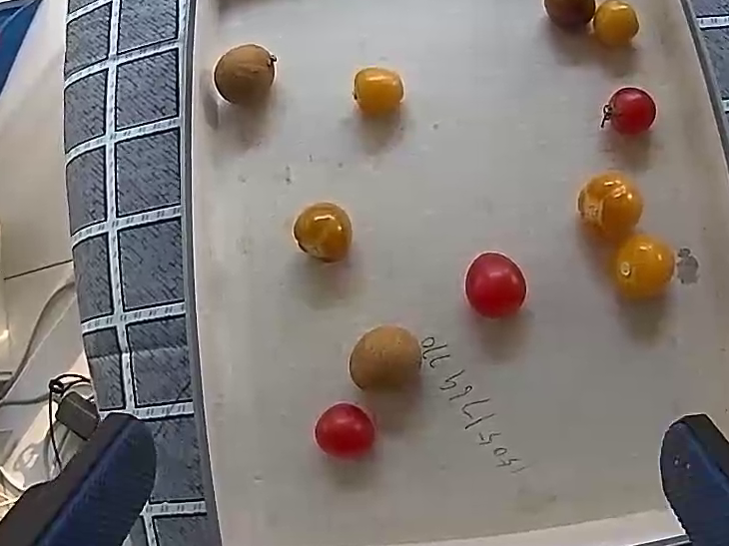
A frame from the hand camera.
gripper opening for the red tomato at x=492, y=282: 0.9 inches.
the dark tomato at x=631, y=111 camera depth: 9.0 inches.
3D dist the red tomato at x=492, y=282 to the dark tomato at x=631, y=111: 3.5 inches.
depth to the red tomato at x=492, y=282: 8.6 inches.
